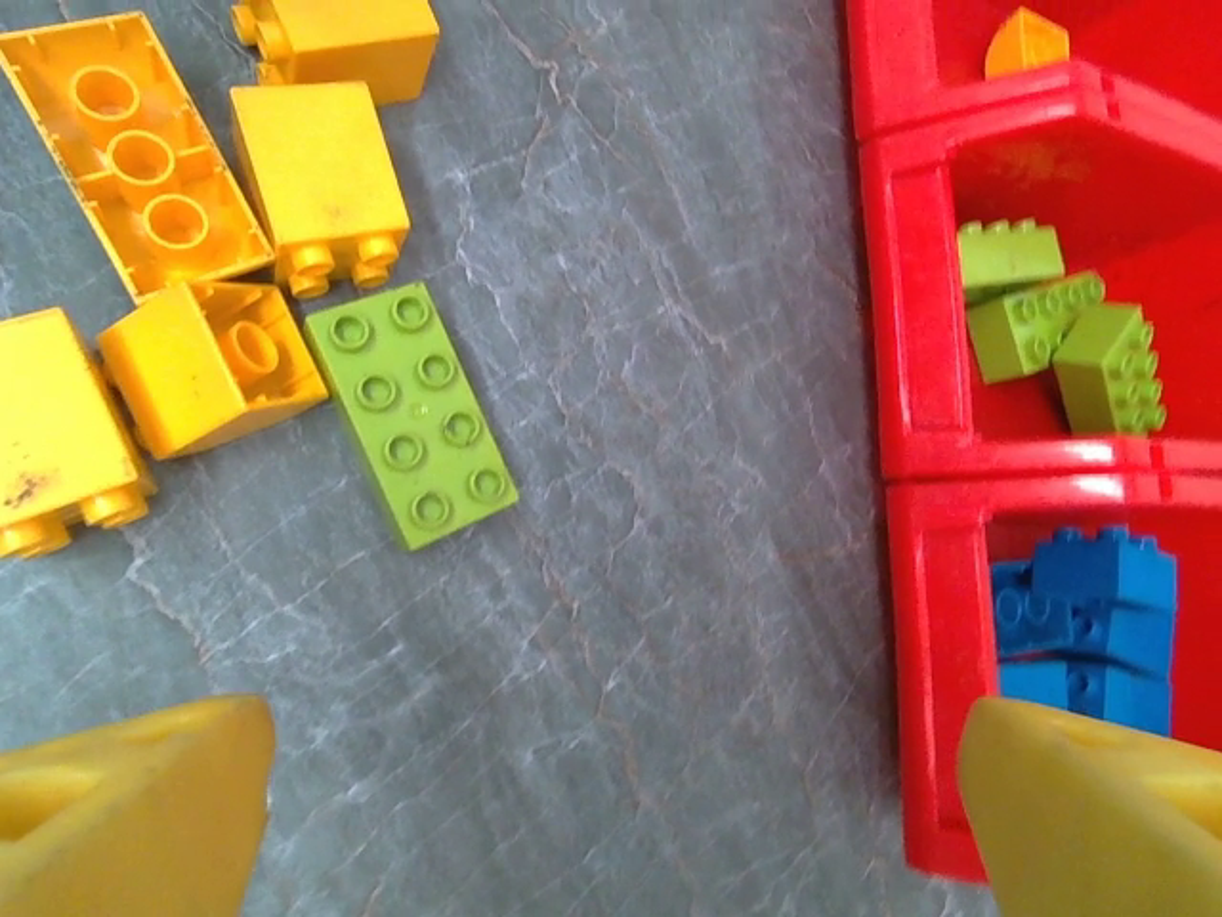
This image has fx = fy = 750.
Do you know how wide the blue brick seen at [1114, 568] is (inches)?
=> About 1.0 inches.
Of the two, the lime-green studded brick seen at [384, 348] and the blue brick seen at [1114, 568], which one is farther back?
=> The blue brick lies farther out.
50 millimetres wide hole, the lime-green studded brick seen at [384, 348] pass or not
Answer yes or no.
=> Yes.
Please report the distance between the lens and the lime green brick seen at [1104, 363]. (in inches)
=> Close to 11.0 inches.
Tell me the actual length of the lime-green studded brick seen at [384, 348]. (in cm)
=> It comes to about 6.2 centimetres.
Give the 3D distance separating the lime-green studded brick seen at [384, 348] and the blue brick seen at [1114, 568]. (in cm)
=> The distance is about 23.5 centimetres.
